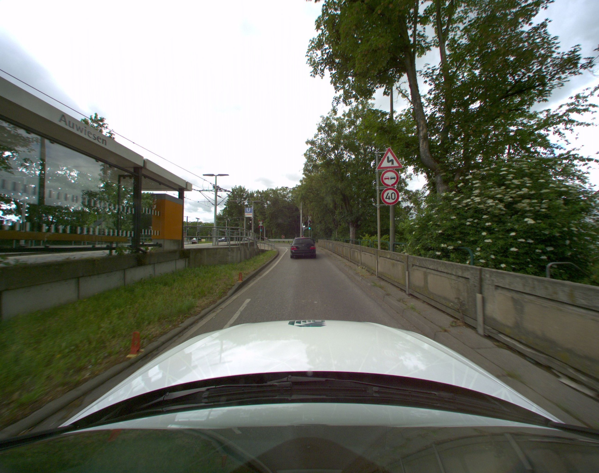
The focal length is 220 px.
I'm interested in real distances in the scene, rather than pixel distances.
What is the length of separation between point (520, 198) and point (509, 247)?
4.95ft

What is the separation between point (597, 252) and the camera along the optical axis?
5.23 m

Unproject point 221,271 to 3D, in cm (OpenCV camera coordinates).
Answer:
(-305, 133, 828)

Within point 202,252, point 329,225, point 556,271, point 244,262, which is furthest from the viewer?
point 329,225

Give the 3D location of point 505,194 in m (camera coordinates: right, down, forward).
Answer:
(5.98, -1.19, 6.64)

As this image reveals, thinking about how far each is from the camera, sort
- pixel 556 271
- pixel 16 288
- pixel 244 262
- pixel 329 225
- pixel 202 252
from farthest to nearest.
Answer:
pixel 329 225
pixel 244 262
pixel 202 252
pixel 556 271
pixel 16 288

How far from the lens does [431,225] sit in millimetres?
8920

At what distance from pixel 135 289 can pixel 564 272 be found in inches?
465

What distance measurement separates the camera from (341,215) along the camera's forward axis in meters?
23.9

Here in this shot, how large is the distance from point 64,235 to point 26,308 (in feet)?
4.95

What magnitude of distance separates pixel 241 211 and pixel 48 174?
46.3 metres

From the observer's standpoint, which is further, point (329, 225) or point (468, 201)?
point (329, 225)

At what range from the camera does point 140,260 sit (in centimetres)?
635

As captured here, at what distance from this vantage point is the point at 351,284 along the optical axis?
6960 mm

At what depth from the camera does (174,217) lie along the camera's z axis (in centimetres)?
827

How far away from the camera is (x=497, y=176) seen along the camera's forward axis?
7142 millimetres

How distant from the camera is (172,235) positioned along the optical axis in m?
8.12

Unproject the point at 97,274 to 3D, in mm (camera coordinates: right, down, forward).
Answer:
(-4677, 876, 5094)

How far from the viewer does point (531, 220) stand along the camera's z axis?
19.7 feet

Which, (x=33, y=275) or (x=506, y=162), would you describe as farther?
(x=506, y=162)

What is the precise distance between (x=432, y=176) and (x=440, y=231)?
328 centimetres

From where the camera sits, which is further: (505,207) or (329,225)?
(329,225)

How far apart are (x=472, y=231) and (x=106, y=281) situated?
1041 cm
